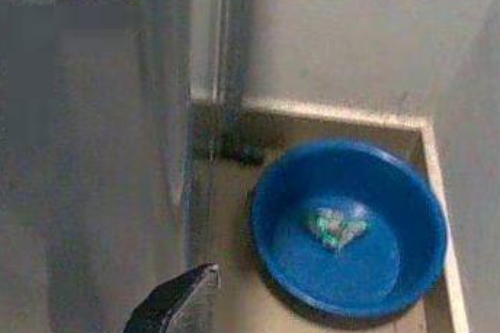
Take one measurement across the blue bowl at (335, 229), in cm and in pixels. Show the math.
Actual size: about 25.7 cm
Endpoints: (252, 229), (445, 229)
Size in pixels = 445 - 252 = 193 px
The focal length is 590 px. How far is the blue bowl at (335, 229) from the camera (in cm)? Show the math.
Depth = focal length * actual size / size in pixels = 590 * 25.7 / 193 = 78.6 cm
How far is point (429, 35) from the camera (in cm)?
79.0
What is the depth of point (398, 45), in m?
0.802
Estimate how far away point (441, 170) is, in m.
0.794
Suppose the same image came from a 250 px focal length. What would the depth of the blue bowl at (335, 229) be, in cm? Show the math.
Depth = focal length * actual size / size in pixels = 250 * 25.7 / 193 = 33.3 cm
